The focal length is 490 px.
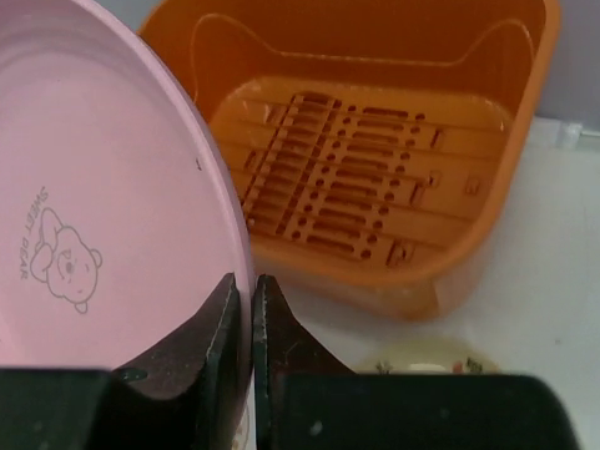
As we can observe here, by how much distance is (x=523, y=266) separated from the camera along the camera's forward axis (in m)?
0.431

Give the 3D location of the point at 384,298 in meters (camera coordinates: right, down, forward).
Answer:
(0.059, 0.052, 0.348)

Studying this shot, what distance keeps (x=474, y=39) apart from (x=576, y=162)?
146mm

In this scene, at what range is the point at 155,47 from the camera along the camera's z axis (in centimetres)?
50.7

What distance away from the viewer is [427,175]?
1.566 feet

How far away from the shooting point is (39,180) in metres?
0.188

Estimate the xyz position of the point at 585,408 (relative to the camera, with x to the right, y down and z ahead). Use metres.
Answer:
(0.212, 0.136, 0.370)

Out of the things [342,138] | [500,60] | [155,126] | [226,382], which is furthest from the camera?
[342,138]

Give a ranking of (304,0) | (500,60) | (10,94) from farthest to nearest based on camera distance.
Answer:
(304,0), (500,60), (10,94)

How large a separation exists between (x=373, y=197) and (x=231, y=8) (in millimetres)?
254

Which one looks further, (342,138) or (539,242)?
(342,138)

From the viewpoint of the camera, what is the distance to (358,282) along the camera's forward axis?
293 millimetres

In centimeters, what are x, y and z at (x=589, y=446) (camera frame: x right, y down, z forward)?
(20.8, 16.0, 35.8)

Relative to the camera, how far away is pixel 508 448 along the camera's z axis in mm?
31

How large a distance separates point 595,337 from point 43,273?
39.3 cm

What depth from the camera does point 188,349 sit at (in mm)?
87

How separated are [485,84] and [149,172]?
39.7 cm

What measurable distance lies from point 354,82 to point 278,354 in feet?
1.634

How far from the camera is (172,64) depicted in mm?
531

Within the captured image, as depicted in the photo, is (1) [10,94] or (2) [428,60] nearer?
(1) [10,94]

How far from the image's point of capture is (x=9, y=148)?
191 millimetres

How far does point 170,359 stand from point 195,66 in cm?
52.5

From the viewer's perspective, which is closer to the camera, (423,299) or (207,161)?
(207,161)
